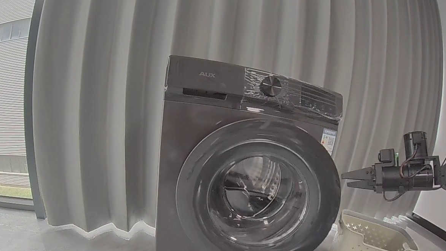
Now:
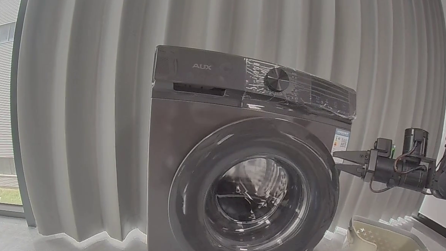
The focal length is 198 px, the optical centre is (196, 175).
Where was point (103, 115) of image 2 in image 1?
[113, 113]
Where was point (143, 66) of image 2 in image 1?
[151, 69]
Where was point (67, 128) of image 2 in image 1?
[80, 125]
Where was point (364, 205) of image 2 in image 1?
[358, 202]
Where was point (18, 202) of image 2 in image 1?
[27, 195]
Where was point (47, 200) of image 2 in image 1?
[57, 192]
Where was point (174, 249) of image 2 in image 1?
[179, 234]
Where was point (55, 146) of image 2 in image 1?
[67, 141]
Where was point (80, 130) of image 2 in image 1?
[92, 127]
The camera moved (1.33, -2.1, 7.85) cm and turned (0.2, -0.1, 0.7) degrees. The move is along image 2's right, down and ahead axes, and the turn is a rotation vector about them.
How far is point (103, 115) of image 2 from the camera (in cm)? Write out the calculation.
In image 1: (113, 113)
Lens distortion: too large to triangulate
Depth by eye ≈ 78.1 cm
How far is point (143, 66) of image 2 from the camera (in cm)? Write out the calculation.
In image 1: (151, 69)
Lens distortion: too large to triangulate
Depth by eye ≈ 76.7 cm
